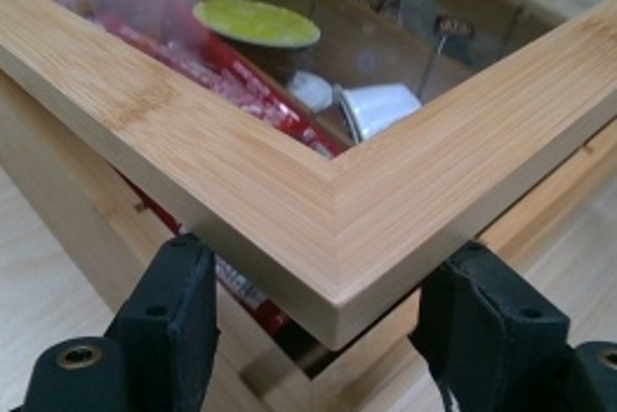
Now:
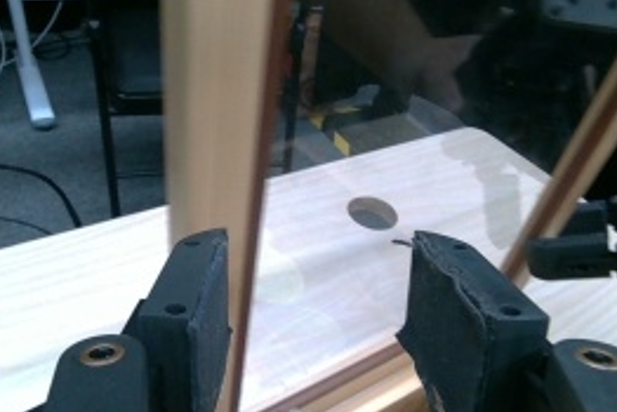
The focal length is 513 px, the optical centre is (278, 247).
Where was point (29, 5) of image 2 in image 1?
out of view
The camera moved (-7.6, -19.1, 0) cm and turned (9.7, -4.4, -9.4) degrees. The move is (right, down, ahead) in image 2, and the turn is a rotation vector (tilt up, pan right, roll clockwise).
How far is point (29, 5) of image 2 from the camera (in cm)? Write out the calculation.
Match in image 1: out of view, so can't triangulate
Estimated depth ≈ 186.8 cm
